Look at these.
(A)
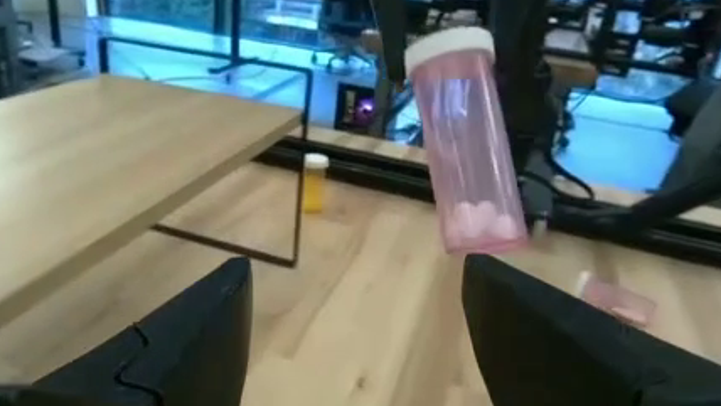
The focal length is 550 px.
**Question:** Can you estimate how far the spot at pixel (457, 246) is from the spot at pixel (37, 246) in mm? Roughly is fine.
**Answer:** around 169mm

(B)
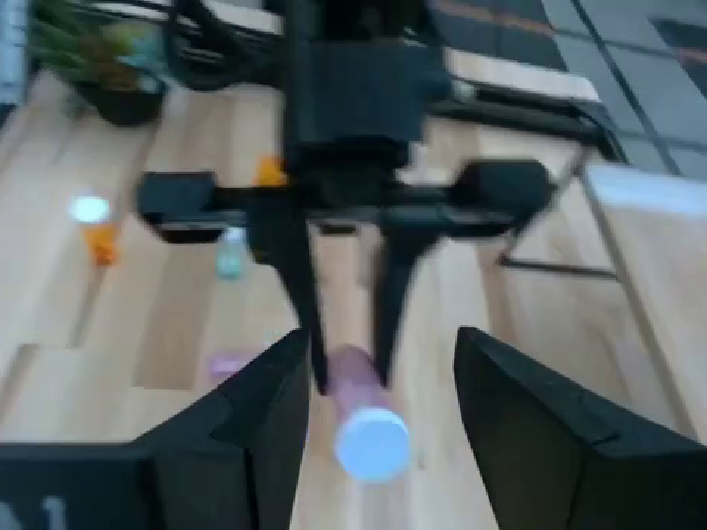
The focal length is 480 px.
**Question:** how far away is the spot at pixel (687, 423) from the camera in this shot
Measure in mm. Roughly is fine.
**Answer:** around 275mm

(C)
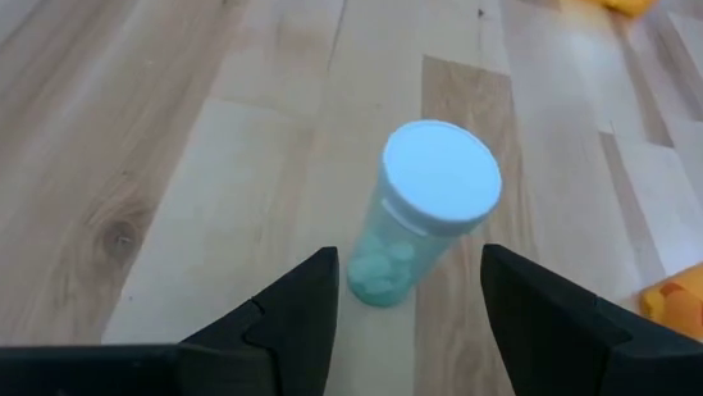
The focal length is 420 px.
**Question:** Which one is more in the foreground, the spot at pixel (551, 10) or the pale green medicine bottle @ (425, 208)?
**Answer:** the pale green medicine bottle @ (425, 208)

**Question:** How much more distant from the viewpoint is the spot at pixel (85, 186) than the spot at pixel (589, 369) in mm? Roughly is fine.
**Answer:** around 76mm

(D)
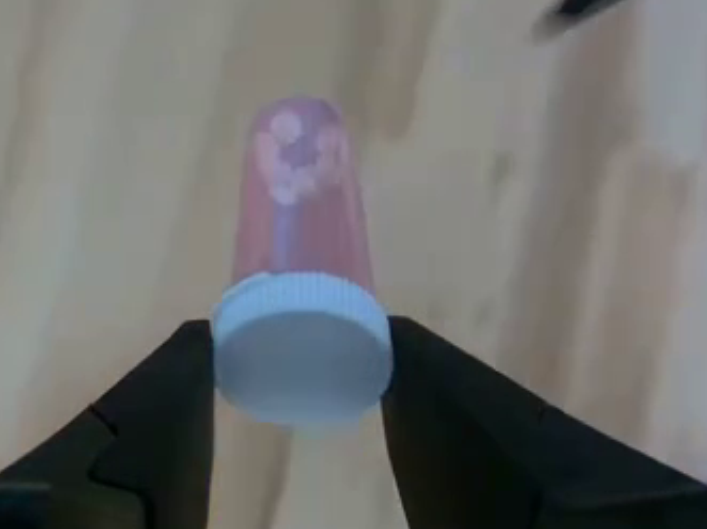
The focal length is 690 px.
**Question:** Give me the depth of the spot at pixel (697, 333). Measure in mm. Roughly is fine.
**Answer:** around 396mm

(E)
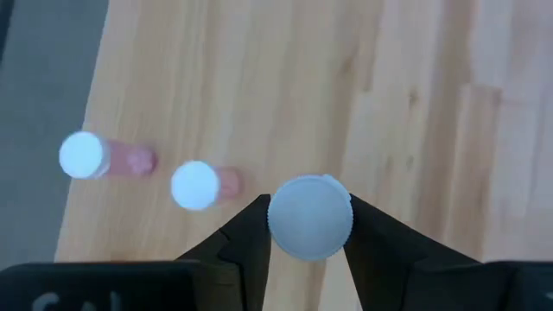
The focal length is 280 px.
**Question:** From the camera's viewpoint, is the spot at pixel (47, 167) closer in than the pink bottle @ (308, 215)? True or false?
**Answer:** false

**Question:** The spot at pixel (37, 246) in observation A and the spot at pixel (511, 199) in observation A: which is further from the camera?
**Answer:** the spot at pixel (37, 246) in observation A

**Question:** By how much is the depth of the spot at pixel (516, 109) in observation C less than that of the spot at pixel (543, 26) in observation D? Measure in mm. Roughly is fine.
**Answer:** 201mm

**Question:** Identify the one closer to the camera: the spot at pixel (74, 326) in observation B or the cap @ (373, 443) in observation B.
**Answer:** the cap @ (373, 443) in observation B

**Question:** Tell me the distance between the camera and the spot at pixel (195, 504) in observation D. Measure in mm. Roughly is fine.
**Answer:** around 84mm

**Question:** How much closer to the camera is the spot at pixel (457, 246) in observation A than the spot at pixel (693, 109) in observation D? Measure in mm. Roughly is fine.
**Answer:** 235mm

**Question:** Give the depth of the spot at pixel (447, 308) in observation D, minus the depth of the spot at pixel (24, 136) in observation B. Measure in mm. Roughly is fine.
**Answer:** -98mm

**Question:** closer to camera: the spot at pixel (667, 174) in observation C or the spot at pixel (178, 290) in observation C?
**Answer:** the spot at pixel (178, 290) in observation C

